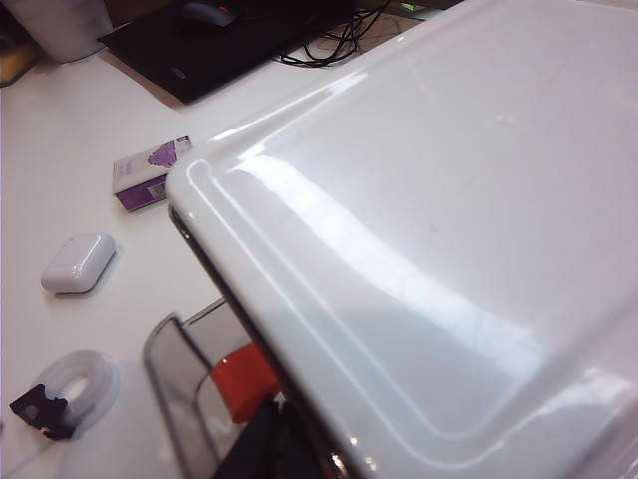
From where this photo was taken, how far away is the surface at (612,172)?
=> 10.0 cm
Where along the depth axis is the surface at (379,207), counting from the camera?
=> 10.4 cm
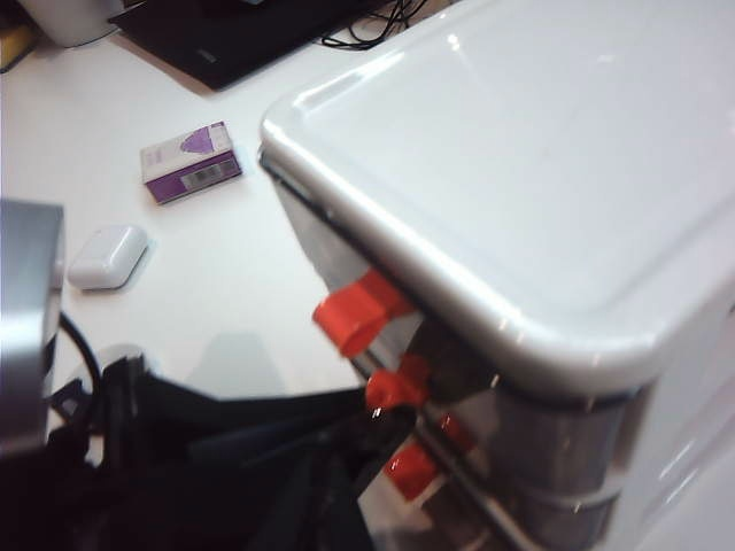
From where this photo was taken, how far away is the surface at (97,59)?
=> 71.9 cm
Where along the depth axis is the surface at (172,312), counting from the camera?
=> 34.2 cm
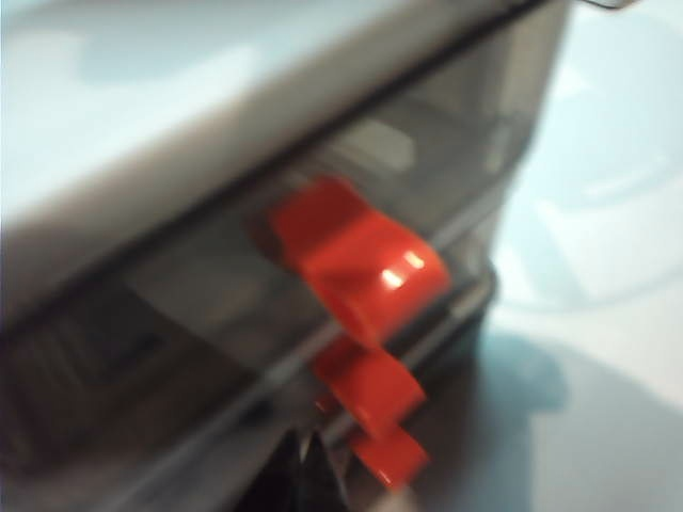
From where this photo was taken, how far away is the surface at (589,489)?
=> 16.3 cm
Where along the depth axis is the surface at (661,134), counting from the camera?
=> 25.8 cm
